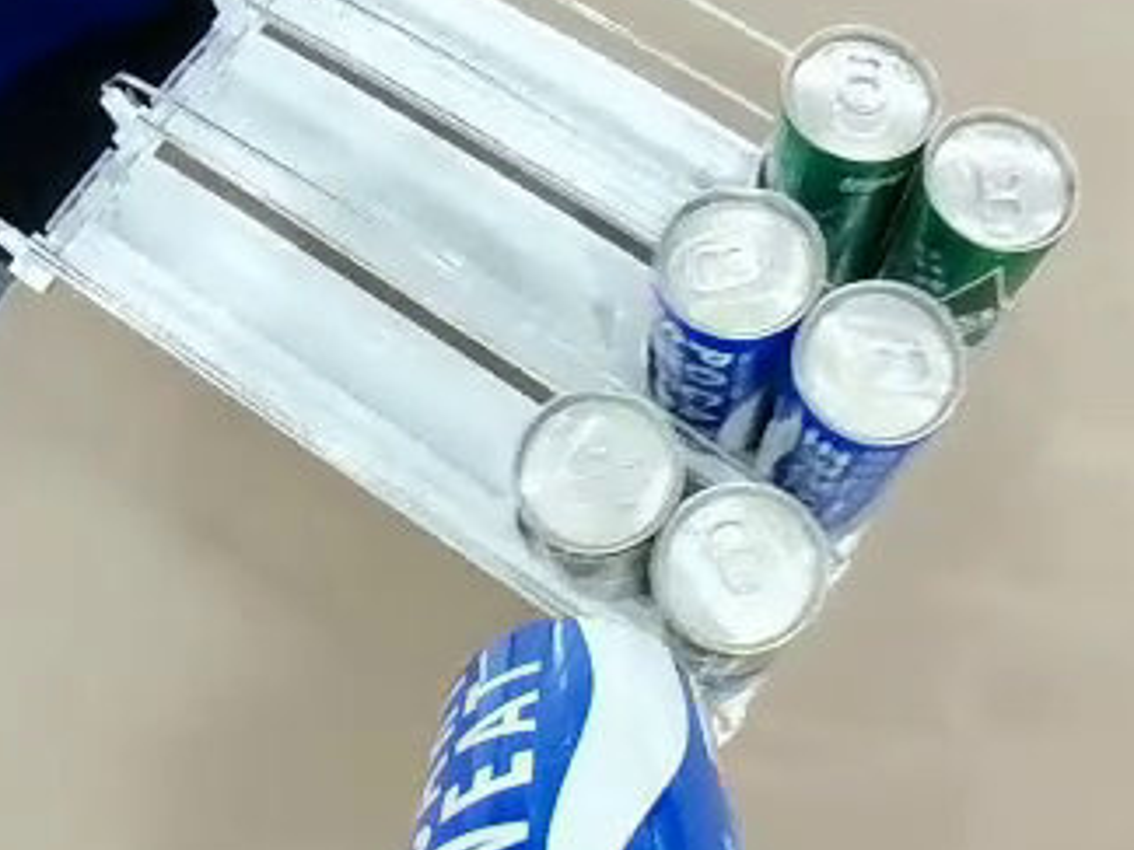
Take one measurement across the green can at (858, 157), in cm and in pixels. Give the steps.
Real span ~ 4.5 cm
Edge pixels: (777, 124), (907, 177)
Span in pixels = sqrt((907 - 777)**2 + (177 - 124)**2) = 140 px
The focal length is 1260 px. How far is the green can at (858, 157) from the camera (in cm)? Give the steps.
Distance = focal length * real span / span in pixels = 1260 * 4.5 / 140 = 40.5 cm
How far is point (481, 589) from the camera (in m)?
0.504
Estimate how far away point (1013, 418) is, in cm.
50.7
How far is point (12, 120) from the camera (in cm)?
61.4
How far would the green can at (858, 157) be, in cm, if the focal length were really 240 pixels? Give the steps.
Distance = focal length * real span / span in pixels = 240 * 4.5 / 140 = 7.7 cm
